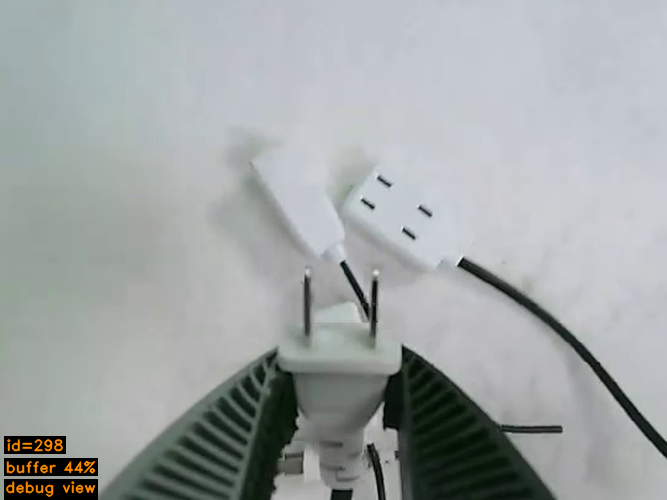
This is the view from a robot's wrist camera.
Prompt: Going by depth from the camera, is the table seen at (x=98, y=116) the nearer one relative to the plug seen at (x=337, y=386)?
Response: no

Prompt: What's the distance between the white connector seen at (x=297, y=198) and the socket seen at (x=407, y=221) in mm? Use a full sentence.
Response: The white connector seen at (x=297, y=198) and the socket seen at (x=407, y=221) are 47 millimeters apart.

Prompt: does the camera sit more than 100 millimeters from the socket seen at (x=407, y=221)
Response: yes

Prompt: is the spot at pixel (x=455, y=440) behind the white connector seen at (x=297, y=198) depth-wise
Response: no

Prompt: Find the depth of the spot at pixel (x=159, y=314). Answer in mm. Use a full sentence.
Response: Seen from the camera, the spot at pixel (x=159, y=314) lies at a depth of 243 millimeters.

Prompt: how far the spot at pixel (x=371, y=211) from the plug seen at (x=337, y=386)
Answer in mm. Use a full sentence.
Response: Measured in 3D, the distance from the spot at pixel (x=371, y=211) to the plug seen at (x=337, y=386) is 126 millimeters.

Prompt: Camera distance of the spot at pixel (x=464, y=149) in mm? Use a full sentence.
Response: The spot at pixel (x=464, y=149) has a depth from the camera of 237 millimeters.

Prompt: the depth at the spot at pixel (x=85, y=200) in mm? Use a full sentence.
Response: Measured from the camera, the spot at pixel (x=85, y=200) is 245 millimeters away.

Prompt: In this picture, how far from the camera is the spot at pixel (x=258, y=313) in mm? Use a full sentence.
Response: The distance between the lens and the spot at pixel (x=258, y=313) is 242 millimeters.

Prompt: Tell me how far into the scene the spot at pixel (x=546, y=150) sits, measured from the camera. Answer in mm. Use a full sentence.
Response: Seen from the camera, the spot at pixel (x=546, y=150) lies at a depth of 236 millimeters.

